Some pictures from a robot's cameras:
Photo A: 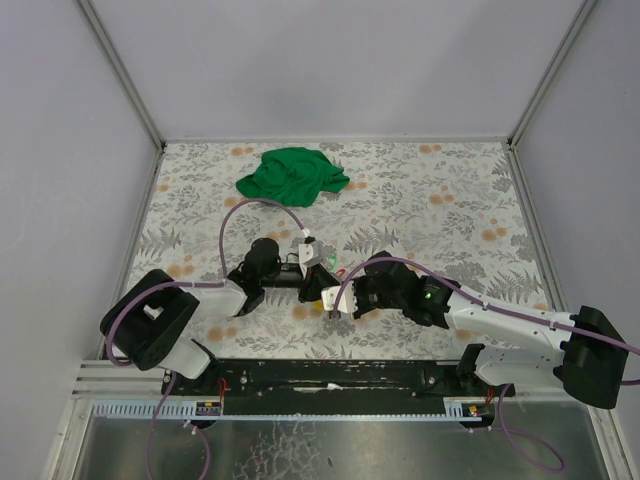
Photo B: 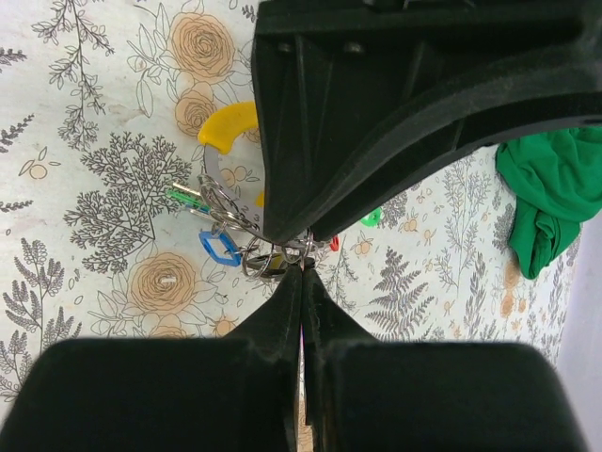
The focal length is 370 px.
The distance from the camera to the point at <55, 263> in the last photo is one hundred ninety-five millimetres.
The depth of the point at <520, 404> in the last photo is thirty-one millimetres.
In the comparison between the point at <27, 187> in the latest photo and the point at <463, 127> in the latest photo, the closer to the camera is the point at <463, 127> in the latest photo.
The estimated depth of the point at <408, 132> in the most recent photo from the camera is ninety-five millimetres.
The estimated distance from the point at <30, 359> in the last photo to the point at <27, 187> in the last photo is ninety-one millimetres.
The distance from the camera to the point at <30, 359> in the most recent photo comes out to one hundred ninety-four millimetres.
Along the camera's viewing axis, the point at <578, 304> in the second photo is five hundred sixty-two millimetres out.
